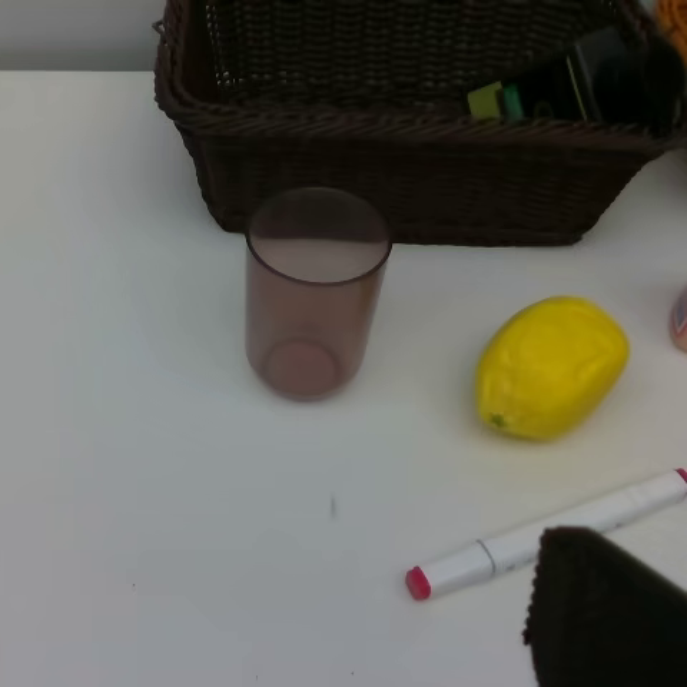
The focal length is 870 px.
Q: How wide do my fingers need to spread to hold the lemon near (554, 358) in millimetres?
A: 56 mm
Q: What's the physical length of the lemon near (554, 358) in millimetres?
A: 79 mm
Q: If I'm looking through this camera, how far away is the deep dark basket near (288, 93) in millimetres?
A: 624 mm
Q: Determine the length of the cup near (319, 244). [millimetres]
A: 108 mm
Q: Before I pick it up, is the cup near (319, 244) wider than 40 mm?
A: Yes
